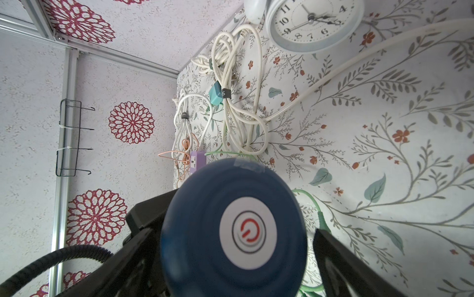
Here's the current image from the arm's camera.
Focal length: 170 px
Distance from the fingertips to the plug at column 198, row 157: 421 mm.
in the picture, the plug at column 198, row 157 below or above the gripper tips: Above.
